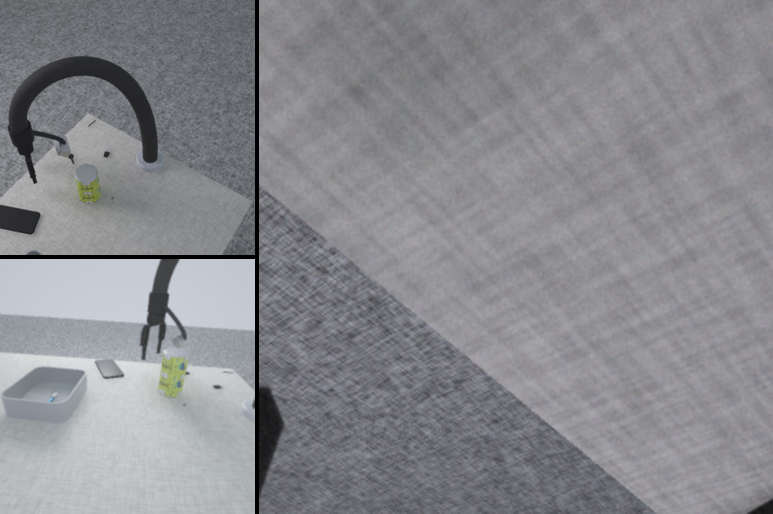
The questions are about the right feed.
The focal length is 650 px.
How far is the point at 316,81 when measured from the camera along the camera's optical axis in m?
0.115

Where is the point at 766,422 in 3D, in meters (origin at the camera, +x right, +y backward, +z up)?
(0.070, -0.181, -0.046)

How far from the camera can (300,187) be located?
0.427 feet

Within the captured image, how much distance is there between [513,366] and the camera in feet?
0.546

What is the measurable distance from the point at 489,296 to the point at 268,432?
0.057 meters

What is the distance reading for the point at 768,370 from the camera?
0.166m

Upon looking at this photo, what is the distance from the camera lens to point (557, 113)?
4.64 inches

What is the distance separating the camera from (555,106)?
117mm

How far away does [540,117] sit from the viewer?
118 mm

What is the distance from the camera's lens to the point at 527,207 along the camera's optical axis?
0.132 metres

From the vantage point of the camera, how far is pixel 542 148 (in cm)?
12.3

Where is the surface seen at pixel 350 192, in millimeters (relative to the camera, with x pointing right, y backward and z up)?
(-33, -131, 13)

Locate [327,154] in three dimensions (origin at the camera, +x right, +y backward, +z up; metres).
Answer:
(-0.036, -0.125, 0.019)
